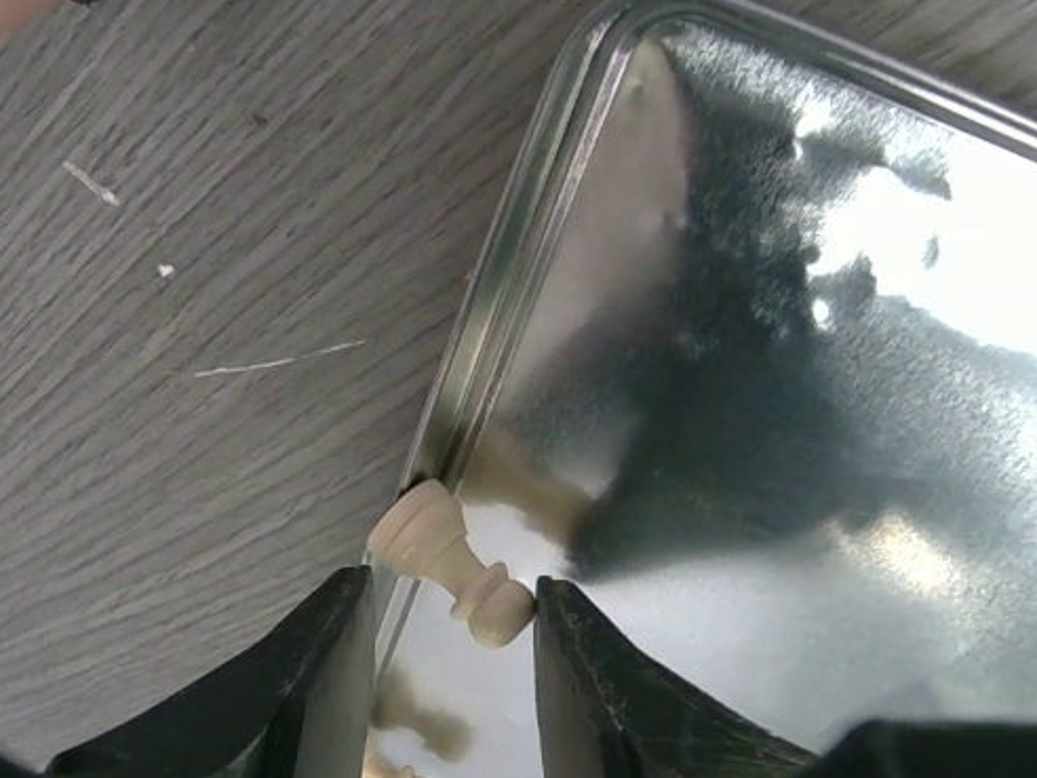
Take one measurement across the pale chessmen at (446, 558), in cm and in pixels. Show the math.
Physical span ≈ 2.9 cm
Edge pixels: (394, 506), (519, 631)
Span in the image = √((519 − 394)² + (631 − 506)²) = 177 px
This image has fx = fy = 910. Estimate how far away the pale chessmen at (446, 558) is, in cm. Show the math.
Depth = focal length × physical span ÷ span in the image = 910 × 2.9 ÷ 177 = 14.9 cm
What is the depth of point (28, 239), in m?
0.161
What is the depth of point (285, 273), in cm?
14.5
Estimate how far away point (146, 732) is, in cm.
8.1
